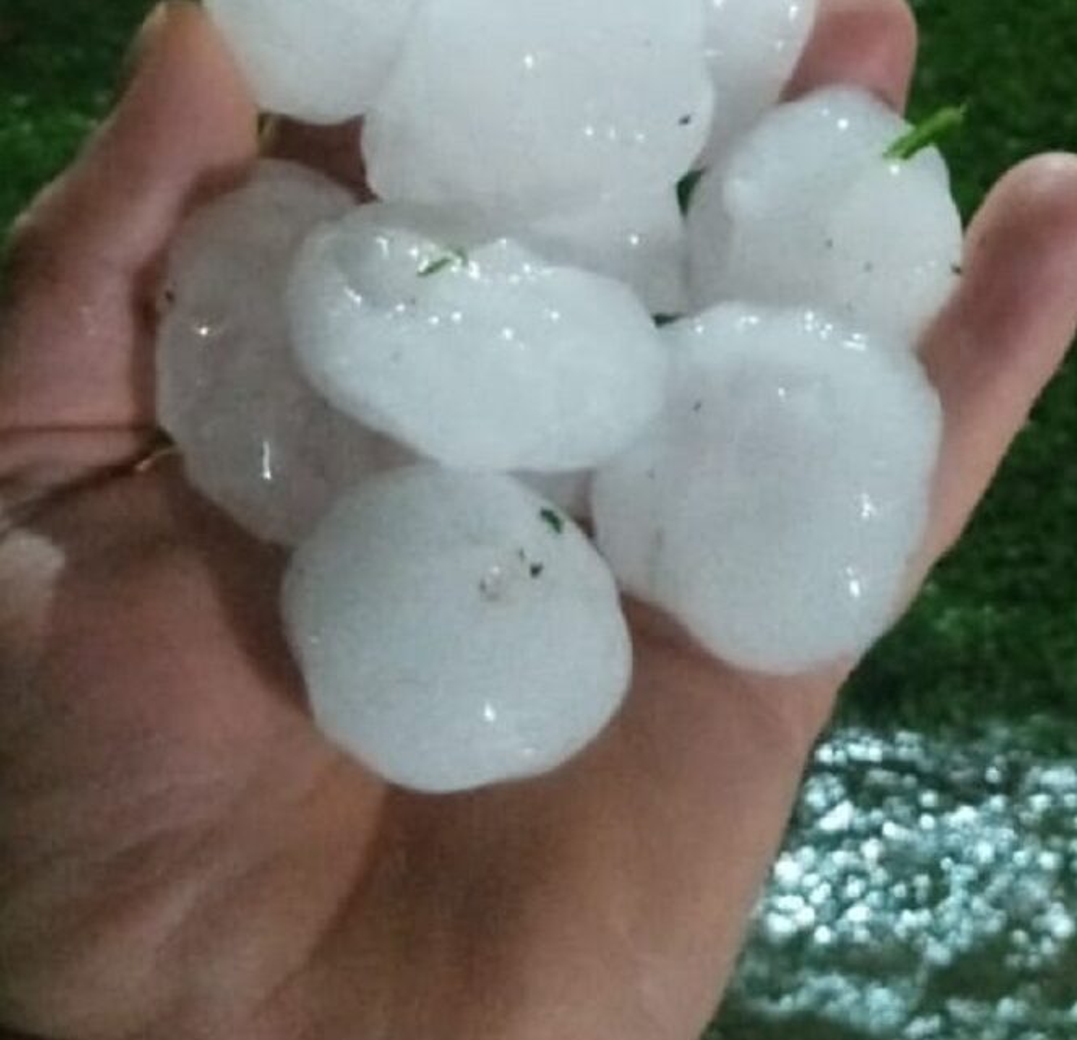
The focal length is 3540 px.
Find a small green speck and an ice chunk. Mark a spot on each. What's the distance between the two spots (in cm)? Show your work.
Small green speck: pixel (926, 133), depth ≈ 37.5 cm
Ice chunk: pixel (252, 362), depth ≈ 37.0 cm
Difference in the image plane ≈ 7.5 cm
Depth difference = 37.5 - 37.0 = 0.5 cm
Distance = sqrt(difference in the image plane^2 + depth difference^2) = sqrt(7.5^2 + 0.5^2) = 7.5 cm
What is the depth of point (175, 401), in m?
0.372
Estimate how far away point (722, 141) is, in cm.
39.6
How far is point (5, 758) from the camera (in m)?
0.368
